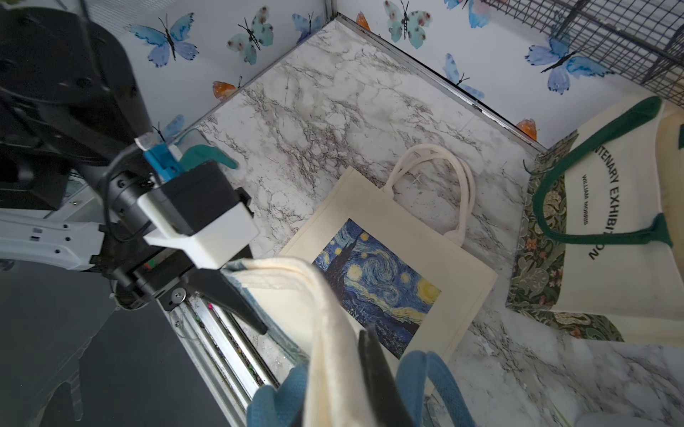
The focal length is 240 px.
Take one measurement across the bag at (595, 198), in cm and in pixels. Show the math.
Physical span ≈ 34.9 cm
Edge pixels: (595, 117), (595, 338)
Span in pixels = 338 - 117 = 221 px
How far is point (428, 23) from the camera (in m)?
0.589
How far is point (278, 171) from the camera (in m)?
0.577
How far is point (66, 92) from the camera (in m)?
0.113
